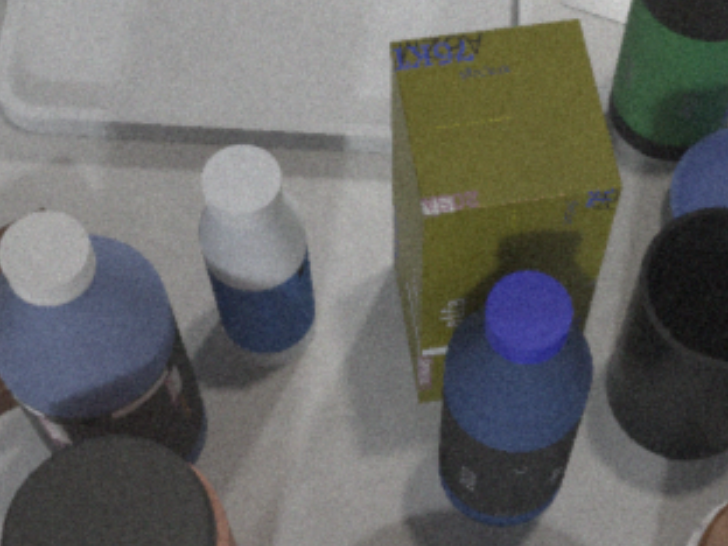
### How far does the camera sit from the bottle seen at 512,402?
0.537 m

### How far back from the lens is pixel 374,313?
0.699 m

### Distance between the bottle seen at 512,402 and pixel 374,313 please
0.172 m

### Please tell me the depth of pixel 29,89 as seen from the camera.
0.753 m

